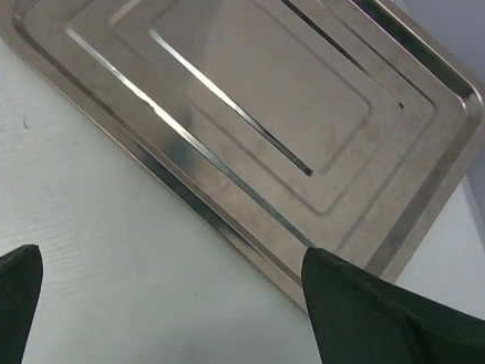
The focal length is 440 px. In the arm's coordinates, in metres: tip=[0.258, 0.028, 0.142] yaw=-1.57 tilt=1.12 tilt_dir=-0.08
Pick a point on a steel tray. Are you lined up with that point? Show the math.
Steel tray: at (271, 82)
Where the gripper would land if lowered straight down: (137, 282)
Gap right in the image ≈ 0.101 m
Gap up in the image ≈ 0.158 m
Image right, in the arm's axes = (cos(yaw), sin(yaw)) = (cos(-1.57), sin(-1.57)) = (0.001, -1.000)
Image up, in the arm's axes = (-sin(yaw), cos(yaw)) = (1.000, 0.001)
Move = gap right · image right + gap up · image up = 0.101 · (0.001, -1.000) + 0.158 · (1.000, 0.001) = (0.158, -0.101) m
Target = tip + move = (0.258, 0.028) + (0.158, -0.101) = (0.416, -0.073) m
Length of the move = √(0.158² + (-0.101)²) = 0.188 m
Lined up (within 0.02 m)? 0.188 ≥ 0.02, so no
